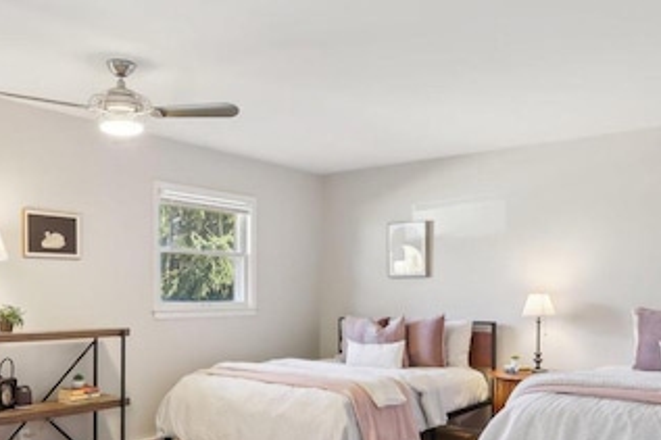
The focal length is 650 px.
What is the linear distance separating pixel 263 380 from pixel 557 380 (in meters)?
1.87

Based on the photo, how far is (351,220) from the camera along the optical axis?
656 cm

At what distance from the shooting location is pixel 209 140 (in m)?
5.36

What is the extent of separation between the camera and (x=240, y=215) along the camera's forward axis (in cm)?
599

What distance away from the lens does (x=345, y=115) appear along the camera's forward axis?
4656mm

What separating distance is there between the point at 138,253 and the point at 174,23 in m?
2.29

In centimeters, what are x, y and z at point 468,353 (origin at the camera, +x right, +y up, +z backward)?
(115, -112, -538)

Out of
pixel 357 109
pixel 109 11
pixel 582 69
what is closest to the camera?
pixel 109 11

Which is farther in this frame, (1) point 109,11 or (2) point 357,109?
(2) point 357,109

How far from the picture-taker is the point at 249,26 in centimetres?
317

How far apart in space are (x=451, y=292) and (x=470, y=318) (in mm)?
286

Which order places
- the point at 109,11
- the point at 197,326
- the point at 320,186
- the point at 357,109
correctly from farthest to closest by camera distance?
the point at 320,186 > the point at 197,326 > the point at 357,109 > the point at 109,11

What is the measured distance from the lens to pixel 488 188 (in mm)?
5755

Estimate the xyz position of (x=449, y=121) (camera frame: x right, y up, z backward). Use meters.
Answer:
(0.85, 0.69, -4.85)

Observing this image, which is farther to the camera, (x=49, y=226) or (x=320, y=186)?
(x=320, y=186)

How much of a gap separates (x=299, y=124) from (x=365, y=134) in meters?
0.59

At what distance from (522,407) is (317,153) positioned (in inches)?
125

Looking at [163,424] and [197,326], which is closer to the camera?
[163,424]

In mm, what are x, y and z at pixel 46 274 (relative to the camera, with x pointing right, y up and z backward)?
(-1931, -374, -4354)

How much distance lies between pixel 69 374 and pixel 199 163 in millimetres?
2027

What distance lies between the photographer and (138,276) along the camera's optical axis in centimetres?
494

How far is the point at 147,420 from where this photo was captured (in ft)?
15.9

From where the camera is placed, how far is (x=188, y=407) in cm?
436
